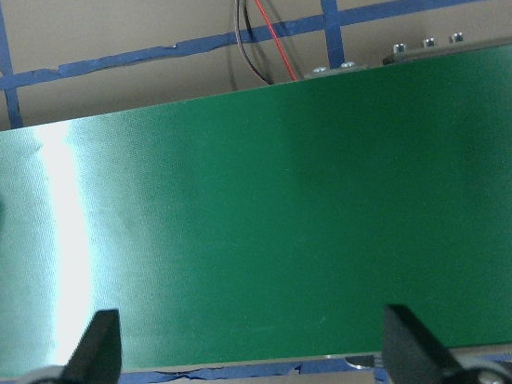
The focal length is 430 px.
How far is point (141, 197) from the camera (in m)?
0.242
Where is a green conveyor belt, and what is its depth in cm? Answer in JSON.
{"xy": [250, 225], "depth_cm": 23.4}
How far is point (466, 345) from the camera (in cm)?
22.1
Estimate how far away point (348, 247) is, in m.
0.227
